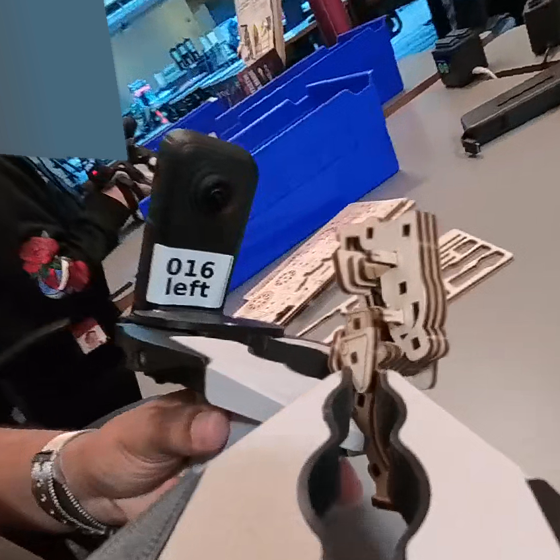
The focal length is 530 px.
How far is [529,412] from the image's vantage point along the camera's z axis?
235 millimetres

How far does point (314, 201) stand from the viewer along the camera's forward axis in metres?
0.63

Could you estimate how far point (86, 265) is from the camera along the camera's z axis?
1.16 m

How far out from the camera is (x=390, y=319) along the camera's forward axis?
149 mm

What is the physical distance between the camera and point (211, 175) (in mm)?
273

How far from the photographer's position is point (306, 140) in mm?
607
